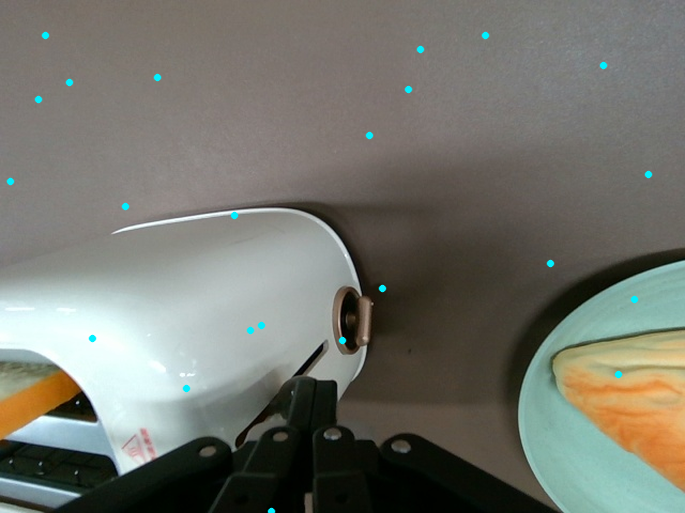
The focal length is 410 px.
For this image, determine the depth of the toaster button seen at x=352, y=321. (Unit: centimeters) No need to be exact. 24 cm
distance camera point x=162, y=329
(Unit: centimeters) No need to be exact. 15 cm
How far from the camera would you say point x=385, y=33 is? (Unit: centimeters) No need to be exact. 23 cm
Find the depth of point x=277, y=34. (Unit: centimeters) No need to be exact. 25 cm
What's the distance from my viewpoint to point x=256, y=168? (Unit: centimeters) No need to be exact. 29 cm
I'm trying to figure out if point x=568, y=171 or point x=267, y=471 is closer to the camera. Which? Point x=267, y=471
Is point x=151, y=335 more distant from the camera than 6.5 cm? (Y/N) Y
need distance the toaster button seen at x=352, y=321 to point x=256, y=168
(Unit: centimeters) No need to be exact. 13 cm
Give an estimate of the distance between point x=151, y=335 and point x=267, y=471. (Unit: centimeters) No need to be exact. 7 cm
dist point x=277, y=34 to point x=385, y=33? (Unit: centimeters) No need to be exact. 7 cm
